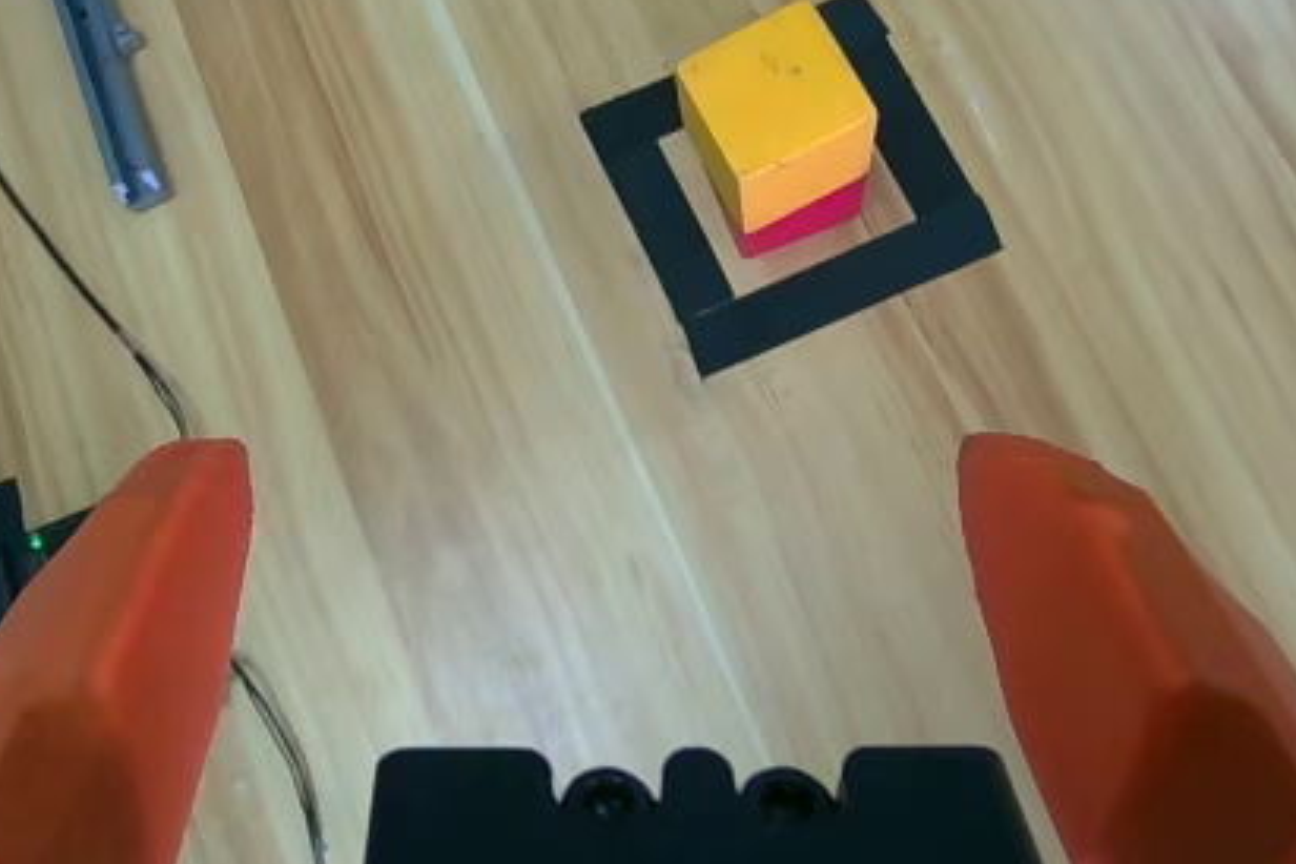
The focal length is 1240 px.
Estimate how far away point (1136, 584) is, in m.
0.110
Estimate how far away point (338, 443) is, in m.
0.407
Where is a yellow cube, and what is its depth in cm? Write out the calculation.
Location: (780, 115)
Opposite edges: (737, 32), (819, 196)
Size in pixels = √((819 − 737)² + (196 − 32)²) = 183 px
Physical size ≈ 5.1 cm
Distance from the camera = focal length × physical size / size in pixels = 1240 × 5.1 / 183 = 34.6 cm
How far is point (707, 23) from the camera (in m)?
0.418
